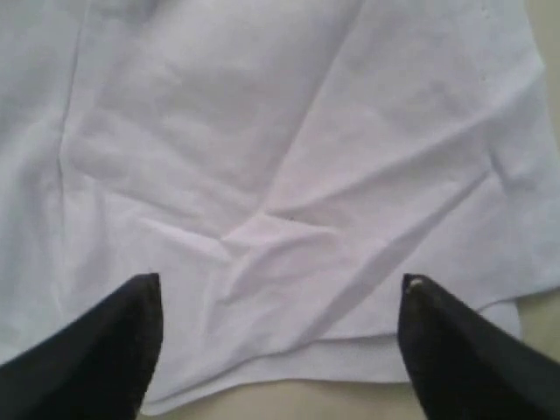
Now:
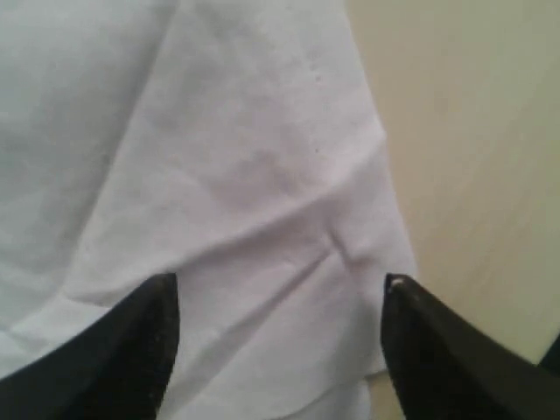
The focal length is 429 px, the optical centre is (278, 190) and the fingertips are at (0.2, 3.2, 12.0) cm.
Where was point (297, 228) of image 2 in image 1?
[462, 148]
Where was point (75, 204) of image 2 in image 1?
[282, 135]
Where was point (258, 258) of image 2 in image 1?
[425, 177]
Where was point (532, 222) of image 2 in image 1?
out of view
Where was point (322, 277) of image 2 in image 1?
[481, 197]
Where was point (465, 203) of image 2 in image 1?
out of view
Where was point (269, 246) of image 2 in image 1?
[435, 165]
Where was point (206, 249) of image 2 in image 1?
[382, 170]
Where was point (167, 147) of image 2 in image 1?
[357, 85]
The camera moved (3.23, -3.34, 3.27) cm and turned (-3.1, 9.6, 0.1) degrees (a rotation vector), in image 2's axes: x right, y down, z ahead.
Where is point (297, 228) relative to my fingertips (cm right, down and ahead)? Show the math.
Same point in image 1: (462, 148)
Lens distortion: small
With the camera's turn undone = (462, 148) rotated by (3.1, -9.6, -0.1) degrees = (383, 127)
Disparity in y = 127 - 228 = -101 px
Pixels from centre = 127 - 190 = -63 px
Depth = (focal length * move down - pixels from centre * move ahead) / disparity = (429 * (-3.34) - (-63) * 3.27) / (-101) = (-1432.86 - (-206.01)) / (-101) = -1226.85 / (-101) = 12.1 cm
Right of the camera = (x - centre x) * depth / focal length = (297 - 278) * 12.1 / 429 = 0.5 cm
Down from the camera = (y - centre y) * depth / focal length = (228 - 190) * 12.1 / 429 = 1.1 cm
Offset = (right, down, depth) - fingertips = (0.5, 1.1, 12.1) - (0.2, 3.2, 12.0) = (0.3, -2.1, 0.1) cm
If I closed now, would that point be between the fingertips? no
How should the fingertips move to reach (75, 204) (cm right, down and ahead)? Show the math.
Same point in image 1: (282, 135)
Lens distortion: small
With the camera's turn undone = (282, 135) rotated by (3.1, -9.6, -0.1) degrees = (209, 110)
Disparity in x = 209 - 75 = 134 px
Pixels from centre = 209 - 278 = -69 px
Depth = (focal length * move right - pixels from centre * move ahead) / disparity = (429 * 3.23 - (-69) * 3.27) / 134 = (1385.67 - (-225.63)) / 134 = 1611.3 / 134 = 12.0 cm
Right of the camera = (x - centre x) * depth / focal length = (75 - 278) * 12.0 / 429 = -5.7 cm
Down from the camera = (y - centre y) * depth / focal length = (204 - 190) * 12.0 / 429 = 0.4 cm
Offset = (right, down, depth) - fingertips = (-5.7, 0.4, 12.0) - (0.2, 3.2, 12.0) = (-5.9, -2.8, 0.0) cm
If I closed now, would that point be between the fingertips? no
